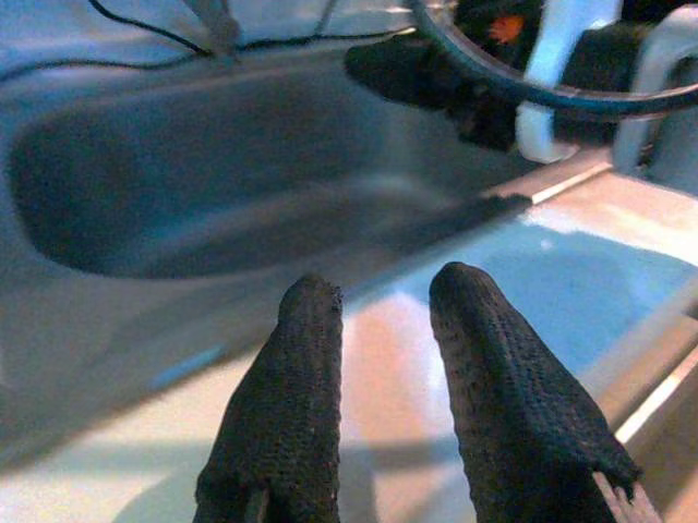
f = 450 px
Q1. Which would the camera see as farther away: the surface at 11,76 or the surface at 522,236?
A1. The farther one is the surface at 11,76.

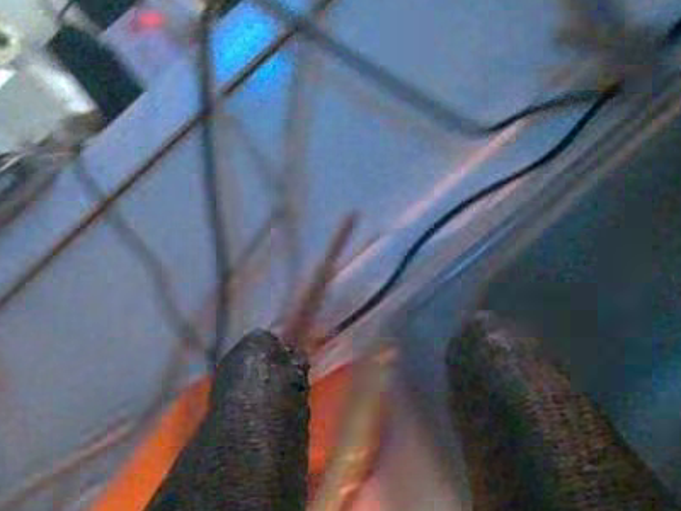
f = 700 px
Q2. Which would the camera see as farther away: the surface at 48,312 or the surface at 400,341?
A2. The farther one is the surface at 48,312.

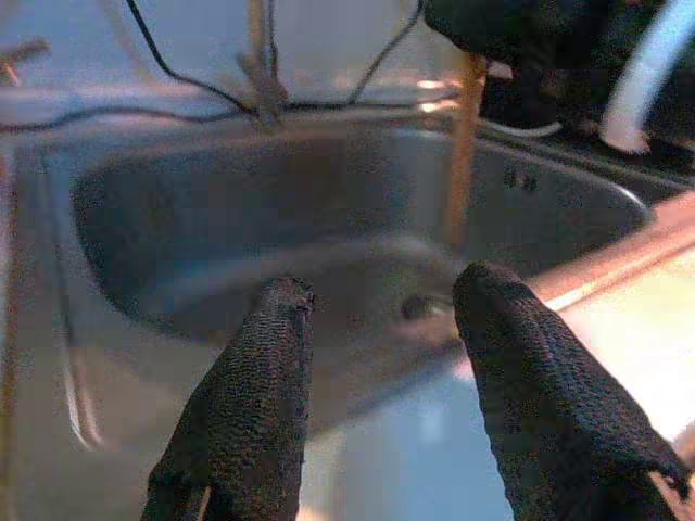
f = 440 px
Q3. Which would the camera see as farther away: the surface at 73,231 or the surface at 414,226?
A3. The farther one is the surface at 414,226.

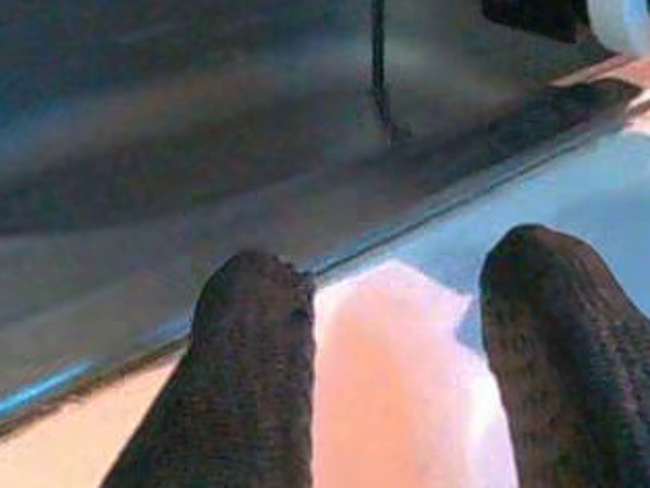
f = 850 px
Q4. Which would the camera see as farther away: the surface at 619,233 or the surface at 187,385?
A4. The farther one is the surface at 619,233.

